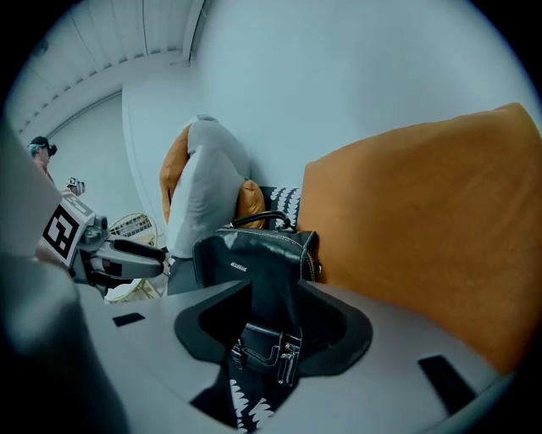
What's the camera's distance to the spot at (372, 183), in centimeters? 15.0 centimeters
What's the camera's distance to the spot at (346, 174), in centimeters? 18.7 centimeters
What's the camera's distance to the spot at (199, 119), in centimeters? 50.2 centimeters
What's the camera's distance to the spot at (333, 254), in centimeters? 17.0 centimeters
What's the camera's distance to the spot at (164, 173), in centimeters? 35.4 centimeters
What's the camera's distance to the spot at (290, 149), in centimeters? 42.0 centimeters
